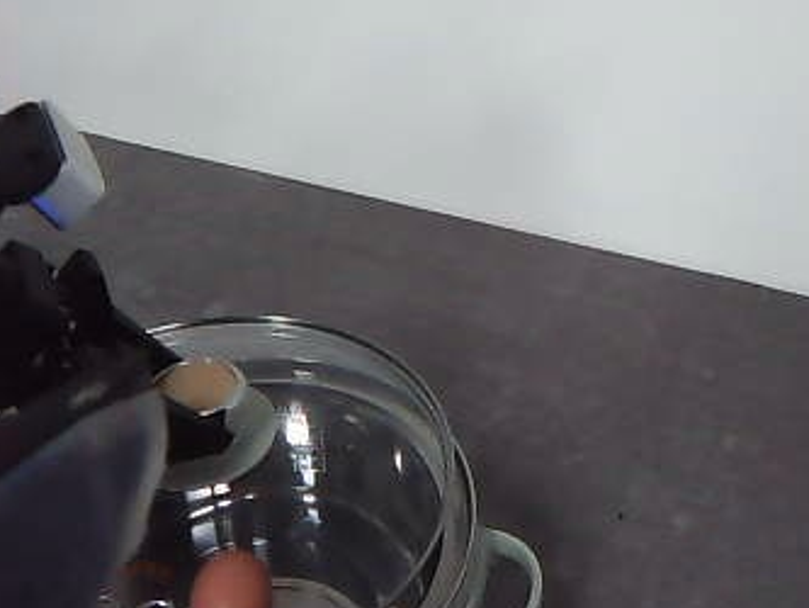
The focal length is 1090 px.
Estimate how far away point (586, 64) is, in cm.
89.3
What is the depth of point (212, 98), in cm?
103.1
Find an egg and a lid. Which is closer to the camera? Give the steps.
Egg: at (229, 597), depth ≈ 52.8 cm
Lid: at (338, 507), depth ≈ 61.8 cm
Compare the depths: 52.8 < 61.8
Closer: egg
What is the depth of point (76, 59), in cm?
105.6
